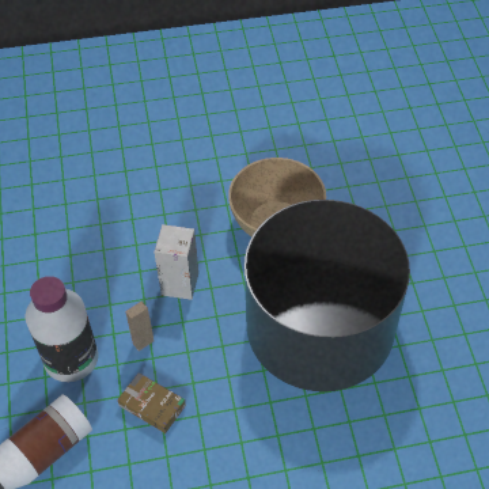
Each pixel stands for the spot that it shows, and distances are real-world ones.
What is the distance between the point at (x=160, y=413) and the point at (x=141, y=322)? 8.8 cm
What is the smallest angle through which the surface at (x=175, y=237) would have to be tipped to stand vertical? 90 degrees
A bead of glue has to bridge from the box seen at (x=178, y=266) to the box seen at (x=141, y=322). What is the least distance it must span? 4.7 cm
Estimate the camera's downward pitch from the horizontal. 55 degrees
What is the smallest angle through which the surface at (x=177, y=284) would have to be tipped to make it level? 90 degrees
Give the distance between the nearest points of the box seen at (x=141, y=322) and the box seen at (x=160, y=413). 3.0 cm
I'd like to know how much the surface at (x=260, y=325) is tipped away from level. 90 degrees
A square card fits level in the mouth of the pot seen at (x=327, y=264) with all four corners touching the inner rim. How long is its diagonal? 15.0 cm
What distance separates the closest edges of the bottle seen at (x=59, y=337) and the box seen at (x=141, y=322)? 3.4 cm
